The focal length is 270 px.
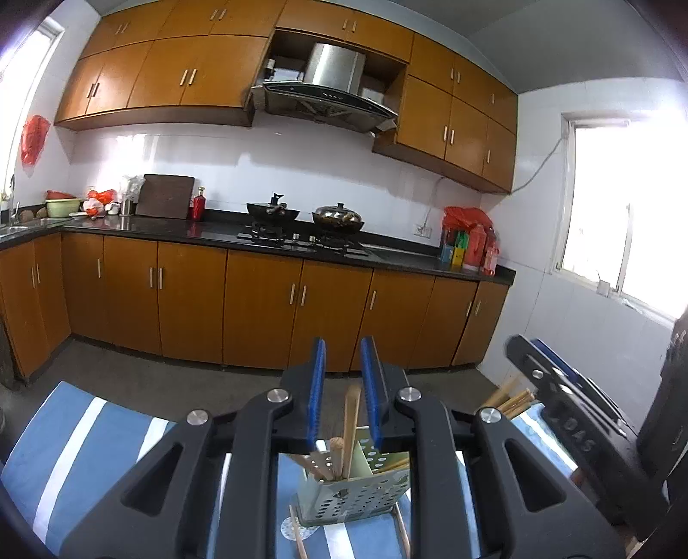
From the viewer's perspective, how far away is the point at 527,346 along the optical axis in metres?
0.139

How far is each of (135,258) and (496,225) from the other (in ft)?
8.301

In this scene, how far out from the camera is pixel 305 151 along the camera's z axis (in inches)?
64.76

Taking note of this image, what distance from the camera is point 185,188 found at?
1449mm

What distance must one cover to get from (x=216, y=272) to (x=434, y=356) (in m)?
1.471

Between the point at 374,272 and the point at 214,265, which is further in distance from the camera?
the point at 374,272

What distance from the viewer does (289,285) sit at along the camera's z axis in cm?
130.2

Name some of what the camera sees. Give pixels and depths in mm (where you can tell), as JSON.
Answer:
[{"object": "black wok", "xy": [272, 210], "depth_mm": 1300}, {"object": "slotted wooden spatula", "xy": [316, 466]}, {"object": "wooden handle", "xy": [351, 425]}, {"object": "dark countertop", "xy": [172, 227]}, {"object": "lidded steel pot", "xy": [338, 218], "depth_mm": 1465}]

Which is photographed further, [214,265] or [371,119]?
[371,119]

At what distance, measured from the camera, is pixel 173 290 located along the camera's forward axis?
114.0cm

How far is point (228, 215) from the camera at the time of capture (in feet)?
5.257

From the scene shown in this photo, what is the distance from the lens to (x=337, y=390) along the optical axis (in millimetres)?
1443

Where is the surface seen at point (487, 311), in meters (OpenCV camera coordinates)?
(1.061, 0.227, 1.731)

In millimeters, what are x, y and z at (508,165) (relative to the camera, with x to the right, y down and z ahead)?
(1330, -926, 1681)

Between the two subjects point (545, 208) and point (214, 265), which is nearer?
point (214, 265)

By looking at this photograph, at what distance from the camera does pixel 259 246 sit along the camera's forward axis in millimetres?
1201

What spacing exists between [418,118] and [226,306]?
158.9 centimetres

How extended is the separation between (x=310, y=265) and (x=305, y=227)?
42.4cm
